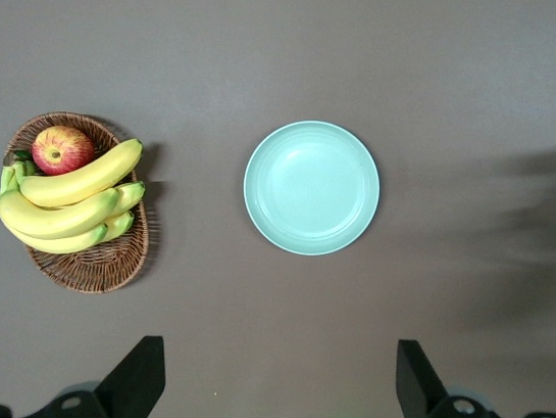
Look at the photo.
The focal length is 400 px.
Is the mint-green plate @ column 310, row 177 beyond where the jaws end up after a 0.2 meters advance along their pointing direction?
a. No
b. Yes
b. Yes
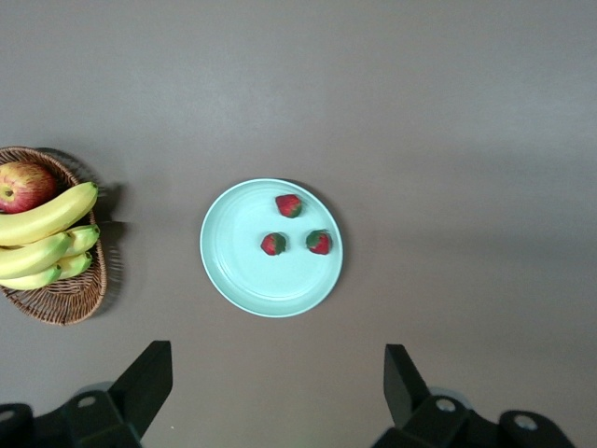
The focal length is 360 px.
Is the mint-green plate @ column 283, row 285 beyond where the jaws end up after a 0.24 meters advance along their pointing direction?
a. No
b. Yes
b. Yes
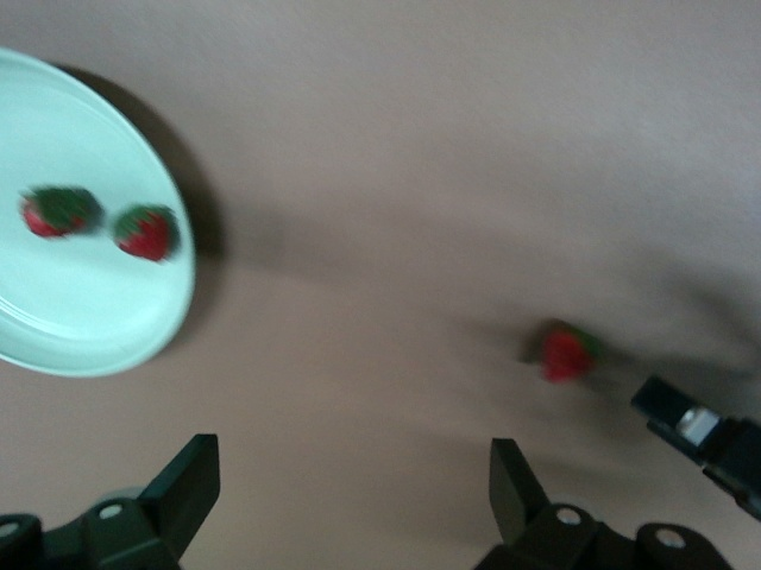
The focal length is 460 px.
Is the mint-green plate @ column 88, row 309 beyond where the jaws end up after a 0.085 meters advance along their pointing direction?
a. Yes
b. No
a. Yes
